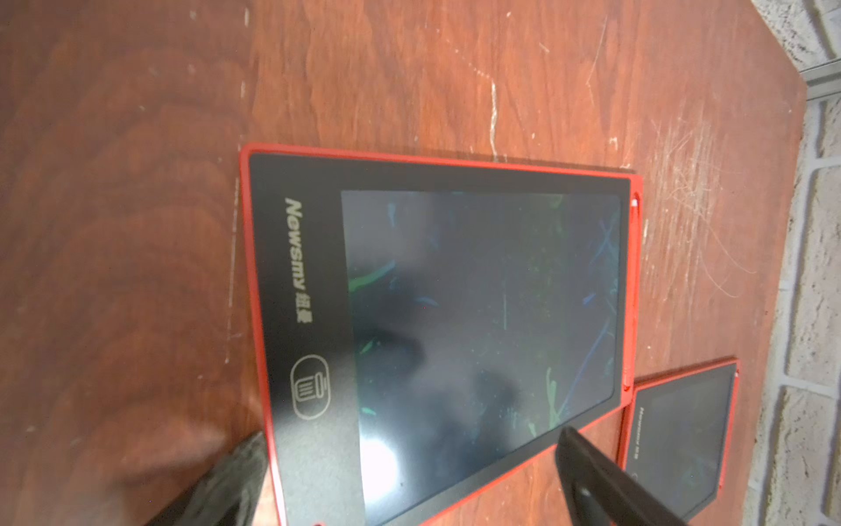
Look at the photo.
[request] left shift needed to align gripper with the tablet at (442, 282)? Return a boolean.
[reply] false
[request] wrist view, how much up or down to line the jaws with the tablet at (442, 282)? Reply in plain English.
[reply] Approximately 3.1 centimetres up.
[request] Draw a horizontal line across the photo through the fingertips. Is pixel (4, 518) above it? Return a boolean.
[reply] False.
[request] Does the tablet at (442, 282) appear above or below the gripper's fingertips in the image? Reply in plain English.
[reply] The tablet at (442, 282) appears above the gripper's fingertips in the image.
